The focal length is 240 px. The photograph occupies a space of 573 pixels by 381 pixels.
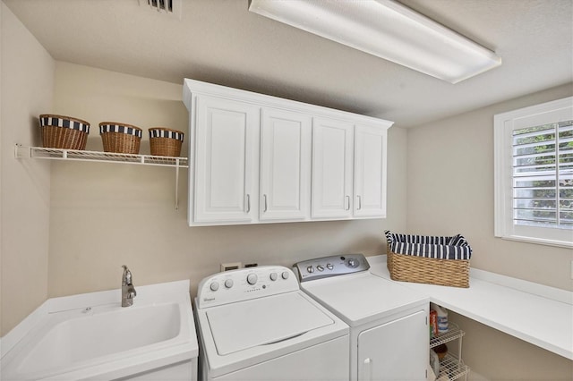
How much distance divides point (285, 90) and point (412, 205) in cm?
192

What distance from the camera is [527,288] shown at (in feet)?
5.89

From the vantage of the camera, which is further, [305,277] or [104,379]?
[305,277]

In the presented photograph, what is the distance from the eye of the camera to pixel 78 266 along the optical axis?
4.80ft

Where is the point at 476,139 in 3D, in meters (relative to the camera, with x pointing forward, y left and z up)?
(2.14, -1.67, 0.45)

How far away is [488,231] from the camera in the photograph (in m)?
2.05

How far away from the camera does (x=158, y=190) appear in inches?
65.3

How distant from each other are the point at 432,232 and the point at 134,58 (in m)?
2.89

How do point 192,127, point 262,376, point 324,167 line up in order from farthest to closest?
1. point 324,167
2. point 192,127
3. point 262,376

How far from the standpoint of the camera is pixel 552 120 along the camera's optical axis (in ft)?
5.62

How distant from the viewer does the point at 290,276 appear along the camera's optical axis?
5.98 feet

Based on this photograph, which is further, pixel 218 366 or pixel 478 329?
pixel 478 329

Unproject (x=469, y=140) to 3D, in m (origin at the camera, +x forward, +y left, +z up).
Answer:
(2.19, -1.65, 0.45)

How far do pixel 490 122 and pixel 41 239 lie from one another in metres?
3.25

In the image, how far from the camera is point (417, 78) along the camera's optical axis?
1.60m

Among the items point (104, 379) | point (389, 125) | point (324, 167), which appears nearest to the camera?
point (104, 379)

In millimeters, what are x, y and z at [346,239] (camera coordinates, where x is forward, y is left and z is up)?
(2398, -597, -482)

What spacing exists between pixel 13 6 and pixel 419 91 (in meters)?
2.27

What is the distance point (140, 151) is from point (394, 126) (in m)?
2.47

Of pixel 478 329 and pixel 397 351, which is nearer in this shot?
pixel 397 351

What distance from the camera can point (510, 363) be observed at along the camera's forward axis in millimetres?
1845

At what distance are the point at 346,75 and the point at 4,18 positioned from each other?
1.66 m

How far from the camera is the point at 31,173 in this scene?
123cm
